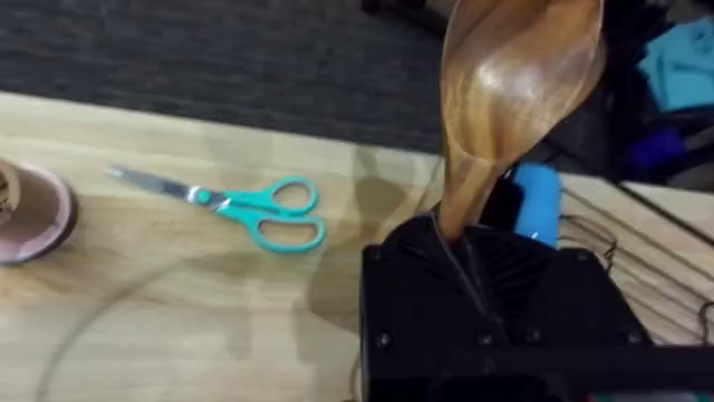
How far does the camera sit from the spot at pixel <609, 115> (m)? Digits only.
1.94
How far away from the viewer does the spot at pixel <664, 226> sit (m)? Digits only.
0.55
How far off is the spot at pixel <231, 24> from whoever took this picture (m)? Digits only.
1.48
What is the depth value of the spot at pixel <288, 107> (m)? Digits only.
1.45
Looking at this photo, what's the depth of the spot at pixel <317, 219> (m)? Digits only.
0.41
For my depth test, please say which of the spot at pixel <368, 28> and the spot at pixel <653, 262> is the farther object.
spot at pixel <368, 28>
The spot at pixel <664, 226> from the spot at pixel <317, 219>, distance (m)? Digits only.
0.48
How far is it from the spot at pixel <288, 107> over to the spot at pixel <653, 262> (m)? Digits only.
1.19
